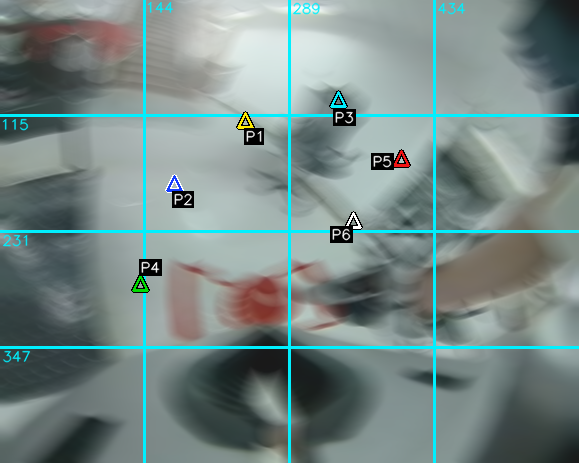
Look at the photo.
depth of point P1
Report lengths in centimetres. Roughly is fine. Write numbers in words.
two hundred forty-eight centimetres
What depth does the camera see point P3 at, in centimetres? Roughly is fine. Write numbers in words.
one hundred forty-one centimetres
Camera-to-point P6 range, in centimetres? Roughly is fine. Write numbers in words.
two hundred thirty-one centimetres
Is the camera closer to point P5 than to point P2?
nope
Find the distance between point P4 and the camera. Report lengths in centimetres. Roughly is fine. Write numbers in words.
forty-seven centimetres
